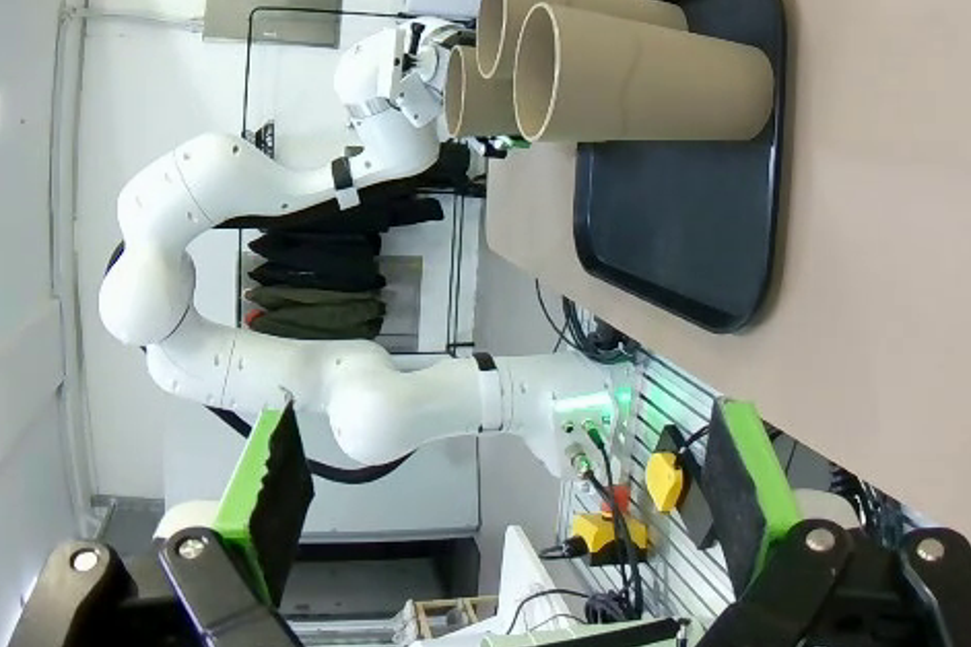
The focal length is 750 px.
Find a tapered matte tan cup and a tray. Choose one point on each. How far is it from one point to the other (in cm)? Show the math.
Tapered matte tan cup: at (598, 77), depth: about 42.0 cm
Tray: at (677, 219), depth: about 59.3 cm
Offset in the image plane: about 12.2 cm
Depth offset = 59.3 - 42.0 = 17.3 cm
Straight-line distance = sqrt(offset in the image plane^2 + depth offset^2) = sqrt(12.2^2 + 17.3^2) = 21.2 cm
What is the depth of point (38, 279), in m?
3.438
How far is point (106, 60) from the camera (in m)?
3.775
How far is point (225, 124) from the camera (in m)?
4.039
